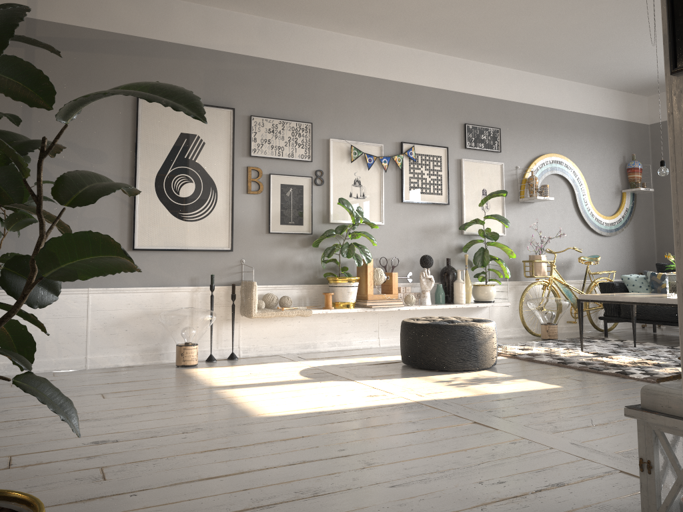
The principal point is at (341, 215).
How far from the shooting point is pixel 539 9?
5170 millimetres

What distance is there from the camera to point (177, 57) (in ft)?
16.2

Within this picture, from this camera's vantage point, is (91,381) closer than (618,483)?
No

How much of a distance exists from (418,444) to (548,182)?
5.03m

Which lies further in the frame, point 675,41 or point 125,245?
point 125,245

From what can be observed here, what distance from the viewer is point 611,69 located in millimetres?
6751

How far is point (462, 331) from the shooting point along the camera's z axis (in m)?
4.19

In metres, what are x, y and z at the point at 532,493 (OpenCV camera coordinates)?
(0.62, 0.90, 1.91)

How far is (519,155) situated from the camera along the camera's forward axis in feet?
21.8

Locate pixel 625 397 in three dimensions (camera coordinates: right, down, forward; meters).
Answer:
(1.61, 1.03, 3.35)

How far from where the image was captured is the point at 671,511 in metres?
1.63

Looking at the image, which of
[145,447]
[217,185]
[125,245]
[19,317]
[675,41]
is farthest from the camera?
[217,185]

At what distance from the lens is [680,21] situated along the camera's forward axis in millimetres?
1372

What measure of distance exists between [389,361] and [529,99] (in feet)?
12.2

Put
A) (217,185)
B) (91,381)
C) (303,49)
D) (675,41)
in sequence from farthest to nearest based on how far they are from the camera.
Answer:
(303,49), (217,185), (91,381), (675,41)

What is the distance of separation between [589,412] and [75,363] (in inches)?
138

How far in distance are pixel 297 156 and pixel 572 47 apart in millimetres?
3107

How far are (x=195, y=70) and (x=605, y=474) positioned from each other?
421cm

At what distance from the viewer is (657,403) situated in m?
1.66

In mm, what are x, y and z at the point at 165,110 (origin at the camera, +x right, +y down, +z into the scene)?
(-1436, -861, 4822)

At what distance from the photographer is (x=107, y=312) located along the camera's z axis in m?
4.51

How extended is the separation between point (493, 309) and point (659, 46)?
10.5ft
